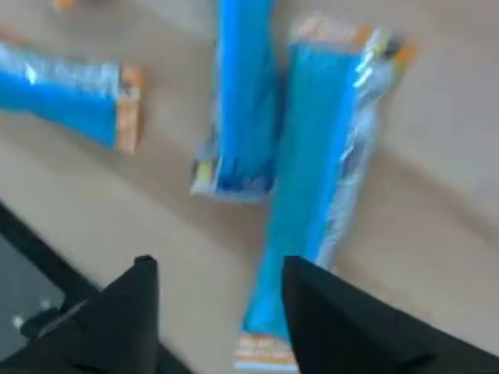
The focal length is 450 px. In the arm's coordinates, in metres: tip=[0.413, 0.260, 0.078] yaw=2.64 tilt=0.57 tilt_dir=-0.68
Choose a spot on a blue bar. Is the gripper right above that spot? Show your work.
Blue bar: at (314, 193)
Spot straight below the gripper: (306, 219)
Error right in the image ≈ 0.001 m
Error up in the image ≈ 0.010 m
Image right, in the arm's axes = (cos(yaw), sin(yaw)) = (cos(2.64), sin(2.64)) = (-0.877, 0.481)
Image up, in the arm's axes = (-sin(yaw), cos(yaw)) = (-0.481, -0.877)
Move = error right × image right + error up × image up = 0.001 × (-0.877, 0.481) + 0.010 × (-0.481, -0.877) = (-0.006, -0.008) m
New position = tip + move = (0.413, 0.260) + (-0.006, -0.008) = (0.407, 0.252) m
Distance to move = √((-0.006)² + (-0.008)²) = 0.010 m
Lined up (within 0.02 m)? 0.010 < 0.02, so yes
